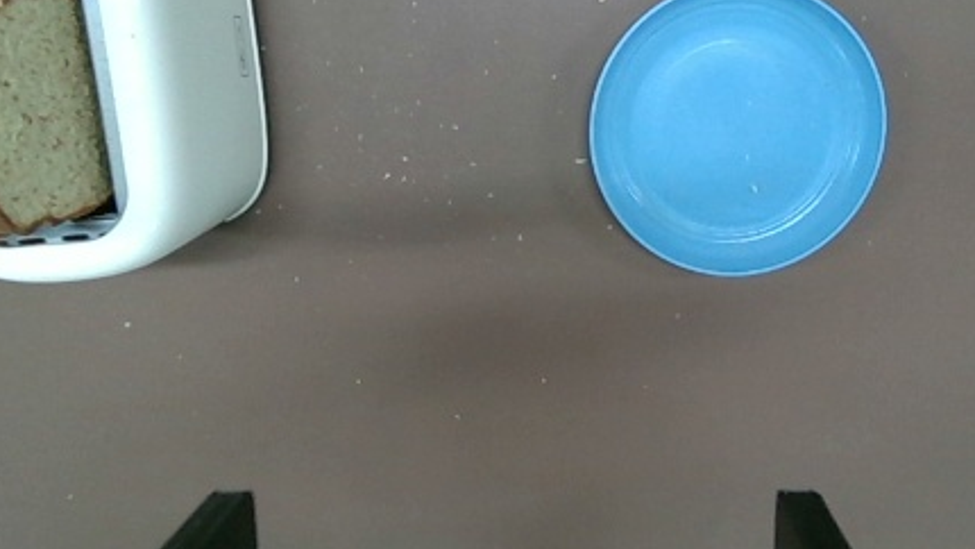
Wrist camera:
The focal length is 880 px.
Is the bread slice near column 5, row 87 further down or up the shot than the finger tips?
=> up
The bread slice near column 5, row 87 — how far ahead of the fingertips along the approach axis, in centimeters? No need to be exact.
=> around 22 cm
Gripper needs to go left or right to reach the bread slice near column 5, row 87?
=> left
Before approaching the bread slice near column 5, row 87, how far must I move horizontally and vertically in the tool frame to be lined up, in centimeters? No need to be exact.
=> left by 24 cm, then up by 8 cm
